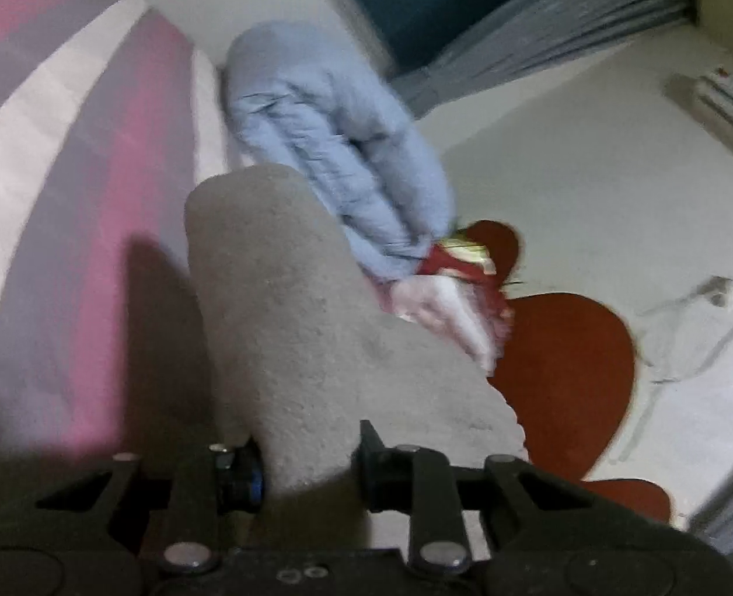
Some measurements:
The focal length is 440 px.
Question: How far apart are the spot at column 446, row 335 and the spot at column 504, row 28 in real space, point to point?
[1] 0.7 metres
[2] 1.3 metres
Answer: 2

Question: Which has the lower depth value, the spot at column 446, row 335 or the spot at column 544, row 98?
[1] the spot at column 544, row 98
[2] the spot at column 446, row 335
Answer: 2

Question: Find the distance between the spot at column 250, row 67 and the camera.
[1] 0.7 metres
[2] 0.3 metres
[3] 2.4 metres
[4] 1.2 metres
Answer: 1

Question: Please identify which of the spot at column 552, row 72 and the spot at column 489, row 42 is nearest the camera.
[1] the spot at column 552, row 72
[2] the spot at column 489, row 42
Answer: 2

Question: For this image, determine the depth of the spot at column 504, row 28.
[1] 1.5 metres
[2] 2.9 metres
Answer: 1

